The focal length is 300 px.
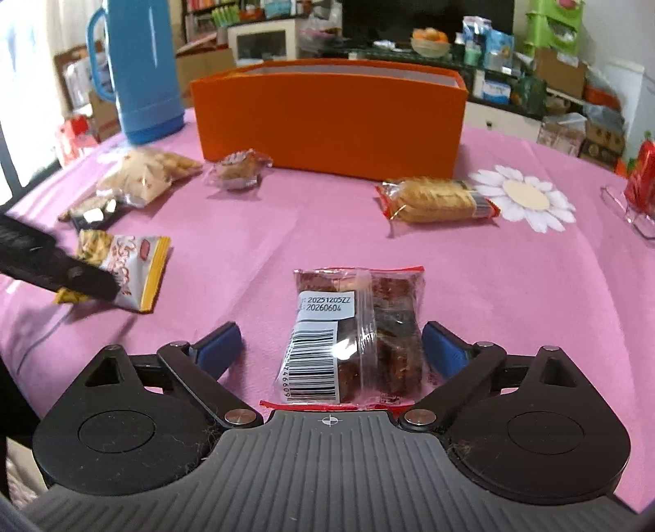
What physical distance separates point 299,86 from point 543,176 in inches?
12.68

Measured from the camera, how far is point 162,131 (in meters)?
0.432

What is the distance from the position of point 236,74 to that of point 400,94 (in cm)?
24.0

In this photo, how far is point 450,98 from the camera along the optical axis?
21.2 cm

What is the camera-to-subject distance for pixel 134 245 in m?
0.181

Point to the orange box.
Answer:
[327,119]

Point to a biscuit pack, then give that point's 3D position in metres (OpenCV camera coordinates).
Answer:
[433,201], at (0.077, -0.045, 0.225)

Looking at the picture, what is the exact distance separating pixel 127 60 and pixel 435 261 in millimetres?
545

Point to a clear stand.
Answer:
(617,201)

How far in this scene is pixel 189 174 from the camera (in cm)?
30.2

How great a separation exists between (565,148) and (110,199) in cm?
176.1

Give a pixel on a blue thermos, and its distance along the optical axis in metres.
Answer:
[138,69], 0.355 metres

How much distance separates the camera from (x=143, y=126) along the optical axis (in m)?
0.410

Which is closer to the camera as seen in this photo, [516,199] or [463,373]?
[463,373]

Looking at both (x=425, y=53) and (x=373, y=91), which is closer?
(x=373, y=91)

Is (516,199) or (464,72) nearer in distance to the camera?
(516,199)

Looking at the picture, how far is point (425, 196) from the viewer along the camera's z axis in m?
0.225

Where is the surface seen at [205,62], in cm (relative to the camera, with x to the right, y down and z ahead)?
(-68.4, -103.6, 126.6)

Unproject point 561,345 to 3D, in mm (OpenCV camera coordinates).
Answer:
(140, 54, 145)

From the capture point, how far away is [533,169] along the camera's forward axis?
0.339 meters

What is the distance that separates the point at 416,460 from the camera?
0.147 feet
